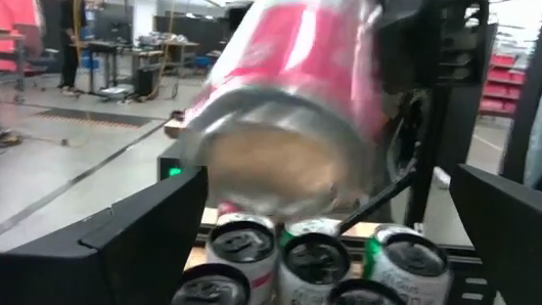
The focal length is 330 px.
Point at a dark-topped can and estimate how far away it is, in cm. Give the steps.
Pixel: (405, 260)
Opposite edges: (364, 264), (450, 271)
Apparent size = sqrt((450 - 364)^2 + (271 - 264)^2) = 86 px
Physical size: about 6.7 cm
Depth = focal length * physical size / apparent size = 330 * 6.7 / 86 = 25.7 cm
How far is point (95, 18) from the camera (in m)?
5.155
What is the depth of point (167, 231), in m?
0.081
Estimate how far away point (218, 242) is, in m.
0.258
